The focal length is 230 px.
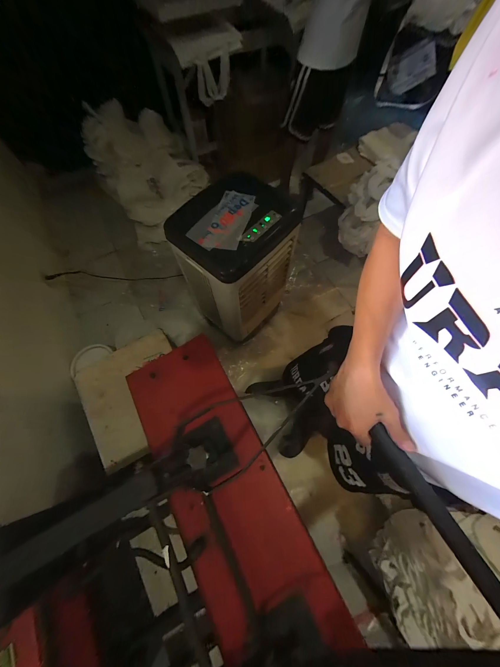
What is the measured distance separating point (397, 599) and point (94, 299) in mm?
1800

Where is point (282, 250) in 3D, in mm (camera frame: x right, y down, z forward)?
(118, -301, 842)

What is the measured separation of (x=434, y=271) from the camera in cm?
23.0

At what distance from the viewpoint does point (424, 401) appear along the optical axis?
320 mm

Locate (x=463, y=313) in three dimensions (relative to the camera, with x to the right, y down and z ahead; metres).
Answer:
(0.192, -0.018, 0.209)

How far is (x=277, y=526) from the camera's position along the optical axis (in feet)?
1.83

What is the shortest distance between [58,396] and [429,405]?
1.29 metres

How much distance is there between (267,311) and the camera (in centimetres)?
114.6

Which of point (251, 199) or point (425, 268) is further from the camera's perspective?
point (251, 199)

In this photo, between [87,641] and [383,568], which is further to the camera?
[383,568]

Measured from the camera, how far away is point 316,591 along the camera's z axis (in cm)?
47.3

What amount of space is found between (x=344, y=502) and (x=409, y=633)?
50.4 centimetres

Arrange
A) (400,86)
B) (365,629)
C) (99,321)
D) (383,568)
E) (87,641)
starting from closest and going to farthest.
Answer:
(87,641) → (383,568) → (365,629) → (99,321) → (400,86)

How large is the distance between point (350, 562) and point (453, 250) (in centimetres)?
130.8

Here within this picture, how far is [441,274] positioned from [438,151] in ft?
0.34

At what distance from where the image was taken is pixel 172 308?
1.54m

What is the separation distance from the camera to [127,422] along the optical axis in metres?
0.88

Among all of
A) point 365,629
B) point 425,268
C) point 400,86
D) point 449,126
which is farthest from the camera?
point 400,86

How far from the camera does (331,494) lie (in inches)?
43.22

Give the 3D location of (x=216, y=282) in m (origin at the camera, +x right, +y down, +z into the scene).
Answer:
(-0.105, -0.163, 0.738)

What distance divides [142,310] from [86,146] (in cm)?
120.7

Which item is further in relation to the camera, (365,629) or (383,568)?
(365,629)

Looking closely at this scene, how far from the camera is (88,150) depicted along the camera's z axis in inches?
63.03
